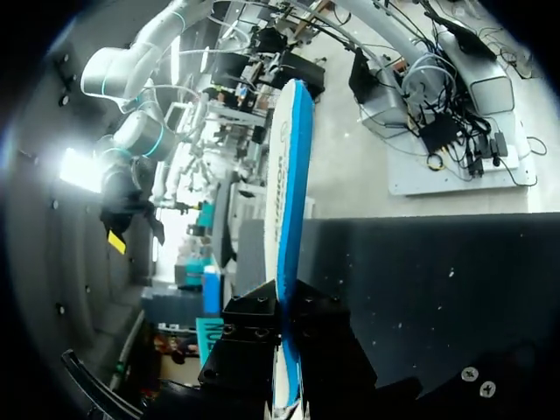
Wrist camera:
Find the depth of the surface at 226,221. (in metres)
1.24 metres.
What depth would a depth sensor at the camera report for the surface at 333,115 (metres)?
1.46 metres.
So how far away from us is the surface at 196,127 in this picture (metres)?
1.43 metres.
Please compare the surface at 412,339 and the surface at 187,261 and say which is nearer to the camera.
The surface at 412,339.
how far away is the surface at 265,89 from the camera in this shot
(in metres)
2.54 metres.
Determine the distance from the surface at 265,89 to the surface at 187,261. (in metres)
2.79 metres.
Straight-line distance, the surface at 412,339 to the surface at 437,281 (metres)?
0.05 metres.
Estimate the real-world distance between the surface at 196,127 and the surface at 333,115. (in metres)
1.26 metres.
